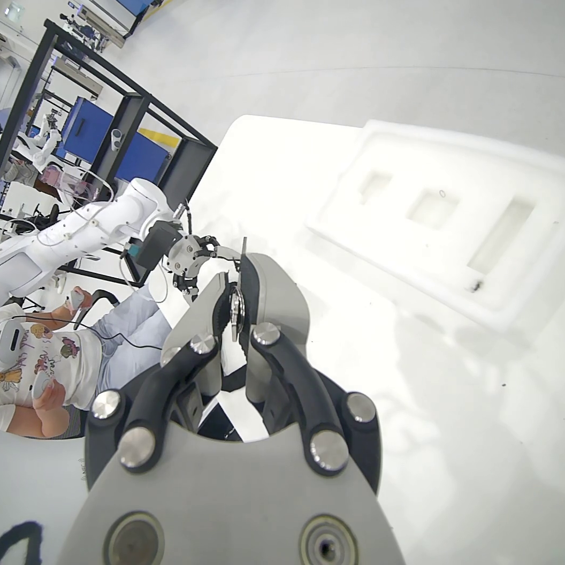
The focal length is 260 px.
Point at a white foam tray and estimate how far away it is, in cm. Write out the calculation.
Position in the image: (449, 212)
Opposite edges: (410, 283), (489, 139)
Size in the image = sqrt((489 - 410)^2 + (283 - 139)^2) = 164 px
Actual size ≈ 20.7 cm
Depth = focal length * actual size / size in the image = 260 * 20.7 / 164 = 32.8 cm
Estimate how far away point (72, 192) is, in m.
1.082
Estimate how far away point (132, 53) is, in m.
3.558
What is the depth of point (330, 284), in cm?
43.5
